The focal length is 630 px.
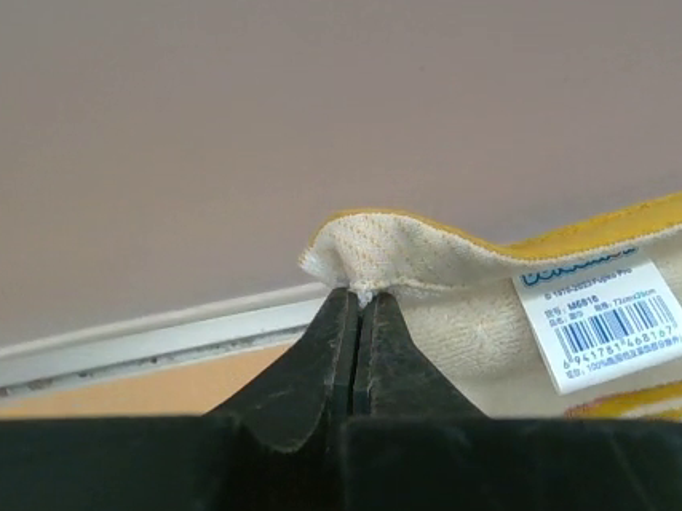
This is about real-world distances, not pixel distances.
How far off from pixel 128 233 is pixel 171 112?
104 millimetres

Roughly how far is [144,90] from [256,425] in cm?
23.5

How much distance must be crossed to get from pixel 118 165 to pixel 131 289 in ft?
0.445

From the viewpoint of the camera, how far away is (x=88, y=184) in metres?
0.325

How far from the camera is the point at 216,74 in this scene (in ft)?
0.901

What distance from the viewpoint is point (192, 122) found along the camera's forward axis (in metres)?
0.298

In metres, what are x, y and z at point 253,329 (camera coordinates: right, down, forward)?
(-0.066, 0.056, 0.483)

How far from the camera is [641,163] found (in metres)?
0.400

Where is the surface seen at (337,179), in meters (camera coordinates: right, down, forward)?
(-0.001, -0.044, 0.358)

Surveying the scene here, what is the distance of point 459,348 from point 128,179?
227 millimetres

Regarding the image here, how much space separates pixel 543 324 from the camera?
15.4 cm

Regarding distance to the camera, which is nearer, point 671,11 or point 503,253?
point 503,253

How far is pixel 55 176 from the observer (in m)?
0.315

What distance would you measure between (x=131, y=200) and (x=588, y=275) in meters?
0.258

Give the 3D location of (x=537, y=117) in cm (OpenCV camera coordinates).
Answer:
(11.0, -7.7, 34.0)

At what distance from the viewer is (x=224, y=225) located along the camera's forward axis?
0.380 metres

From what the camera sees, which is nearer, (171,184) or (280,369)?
(280,369)

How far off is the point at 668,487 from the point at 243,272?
0.411m

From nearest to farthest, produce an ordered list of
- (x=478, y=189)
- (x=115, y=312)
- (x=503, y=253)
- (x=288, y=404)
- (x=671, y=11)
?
(x=288, y=404), (x=503, y=253), (x=671, y=11), (x=478, y=189), (x=115, y=312)

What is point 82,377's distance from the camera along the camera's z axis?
18.94 inches

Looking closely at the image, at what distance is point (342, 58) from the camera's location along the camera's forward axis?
0.279 meters

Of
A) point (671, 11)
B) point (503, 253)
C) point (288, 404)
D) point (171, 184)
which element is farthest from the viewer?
point (171, 184)

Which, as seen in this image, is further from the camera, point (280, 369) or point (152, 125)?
point (152, 125)
